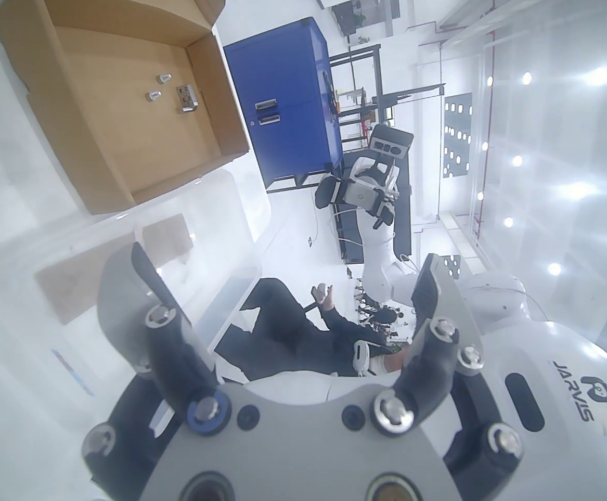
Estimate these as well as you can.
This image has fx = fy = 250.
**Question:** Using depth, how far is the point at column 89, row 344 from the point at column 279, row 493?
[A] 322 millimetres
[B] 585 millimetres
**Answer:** A

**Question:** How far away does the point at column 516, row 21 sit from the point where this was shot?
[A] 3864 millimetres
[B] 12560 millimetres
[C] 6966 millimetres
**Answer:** A

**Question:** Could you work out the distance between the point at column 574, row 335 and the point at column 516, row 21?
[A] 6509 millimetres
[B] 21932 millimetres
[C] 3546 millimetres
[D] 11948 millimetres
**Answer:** A

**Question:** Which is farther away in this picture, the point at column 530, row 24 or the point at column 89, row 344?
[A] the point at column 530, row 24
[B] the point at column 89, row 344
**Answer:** A

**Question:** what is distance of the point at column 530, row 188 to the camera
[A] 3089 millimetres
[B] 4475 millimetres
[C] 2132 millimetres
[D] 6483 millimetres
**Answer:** B

